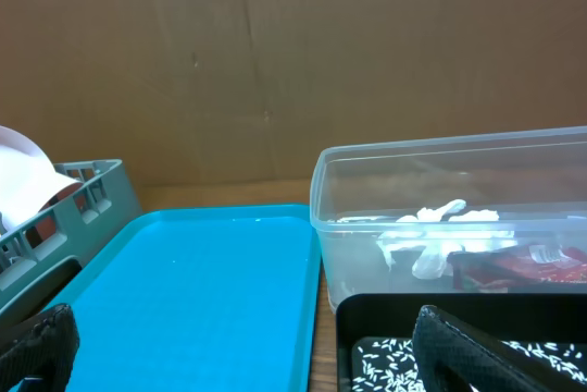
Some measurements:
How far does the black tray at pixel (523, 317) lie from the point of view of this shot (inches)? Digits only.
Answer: 10.6
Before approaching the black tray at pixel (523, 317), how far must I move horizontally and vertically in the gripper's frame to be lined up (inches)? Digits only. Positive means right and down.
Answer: 8.5, 5.0
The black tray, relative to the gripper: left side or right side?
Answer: right
